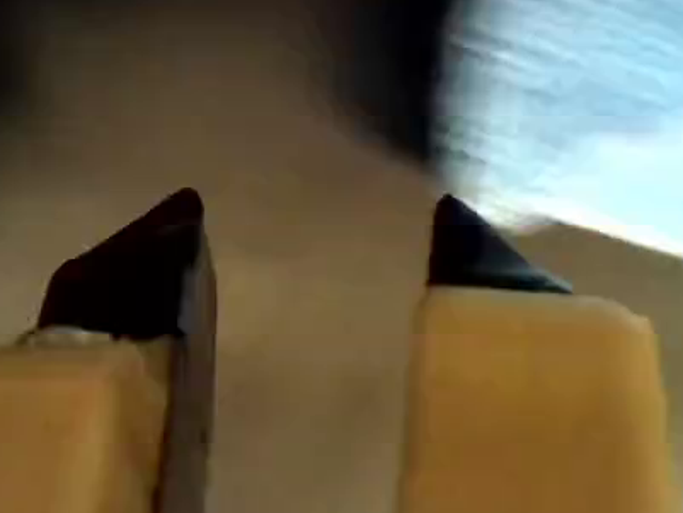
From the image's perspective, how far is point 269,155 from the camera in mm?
213

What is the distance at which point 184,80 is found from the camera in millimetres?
196

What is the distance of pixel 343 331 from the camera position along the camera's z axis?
24.4cm

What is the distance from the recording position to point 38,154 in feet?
0.615

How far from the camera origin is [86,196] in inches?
7.73

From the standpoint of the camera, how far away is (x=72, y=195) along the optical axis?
195mm

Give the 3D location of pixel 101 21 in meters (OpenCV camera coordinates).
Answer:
(-0.050, -0.049, 0.182)

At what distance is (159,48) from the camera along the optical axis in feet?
0.626

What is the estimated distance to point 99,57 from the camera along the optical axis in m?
0.185

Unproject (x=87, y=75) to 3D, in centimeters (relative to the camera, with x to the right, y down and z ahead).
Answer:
(-5.3, -3.8, 18.5)

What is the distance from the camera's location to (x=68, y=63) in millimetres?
183

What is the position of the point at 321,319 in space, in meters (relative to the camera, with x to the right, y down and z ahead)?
(-0.006, 0.017, 0.239)
